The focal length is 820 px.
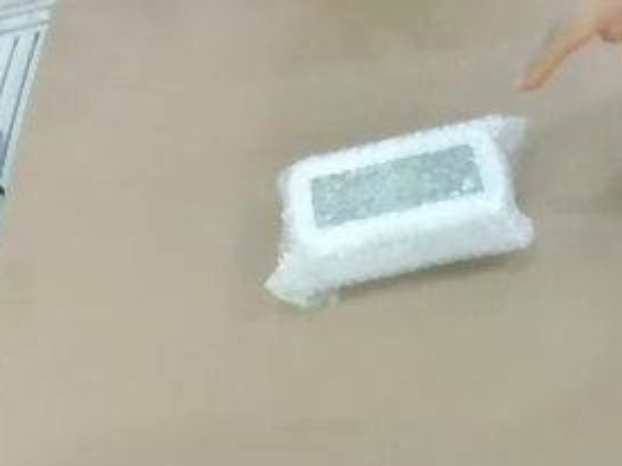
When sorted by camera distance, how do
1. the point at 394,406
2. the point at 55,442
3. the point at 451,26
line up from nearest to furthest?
1. the point at 394,406
2. the point at 55,442
3. the point at 451,26

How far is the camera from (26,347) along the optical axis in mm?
581

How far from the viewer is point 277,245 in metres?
0.58

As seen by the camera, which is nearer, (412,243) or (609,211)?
(412,243)

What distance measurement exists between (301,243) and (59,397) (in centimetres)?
20.5

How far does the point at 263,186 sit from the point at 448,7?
0.743ft

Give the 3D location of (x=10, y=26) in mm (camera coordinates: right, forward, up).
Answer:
(-397, 1010, 270)

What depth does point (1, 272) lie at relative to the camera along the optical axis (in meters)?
0.62

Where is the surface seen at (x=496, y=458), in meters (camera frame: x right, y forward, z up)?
(0.109, 0.470, -0.134)

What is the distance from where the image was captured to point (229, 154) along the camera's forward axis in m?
0.64

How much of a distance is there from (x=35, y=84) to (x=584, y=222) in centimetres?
50.0

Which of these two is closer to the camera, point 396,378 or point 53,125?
point 396,378

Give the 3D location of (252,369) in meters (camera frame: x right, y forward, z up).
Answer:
(-0.039, 0.534, -0.089)

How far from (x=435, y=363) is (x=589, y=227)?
0.474ft

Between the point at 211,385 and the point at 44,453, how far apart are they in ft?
0.42

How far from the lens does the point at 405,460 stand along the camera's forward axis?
18.92 inches

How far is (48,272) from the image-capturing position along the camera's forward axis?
61.2 centimetres

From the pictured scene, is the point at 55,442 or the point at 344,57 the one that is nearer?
the point at 55,442

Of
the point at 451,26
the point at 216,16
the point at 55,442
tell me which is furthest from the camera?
the point at 216,16

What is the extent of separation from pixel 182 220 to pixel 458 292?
0.21 m

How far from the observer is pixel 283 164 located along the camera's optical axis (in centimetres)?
61.9

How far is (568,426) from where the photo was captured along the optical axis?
470mm

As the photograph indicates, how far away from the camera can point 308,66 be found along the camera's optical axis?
0.67 metres
